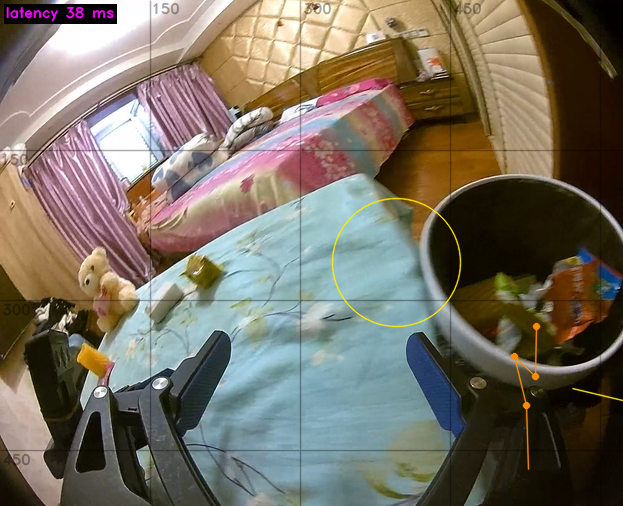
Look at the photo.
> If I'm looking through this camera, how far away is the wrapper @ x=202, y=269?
31.3 cm
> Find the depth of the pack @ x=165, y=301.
32.9 cm
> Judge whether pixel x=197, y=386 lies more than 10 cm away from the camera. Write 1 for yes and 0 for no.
0
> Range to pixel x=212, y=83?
230.7 cm
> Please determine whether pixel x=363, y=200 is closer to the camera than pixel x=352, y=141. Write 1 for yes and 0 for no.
1
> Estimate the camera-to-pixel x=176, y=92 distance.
196.4 cm
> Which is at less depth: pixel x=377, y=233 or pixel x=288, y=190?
Pixel x=377, y=233
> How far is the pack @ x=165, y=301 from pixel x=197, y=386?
32.3 cm
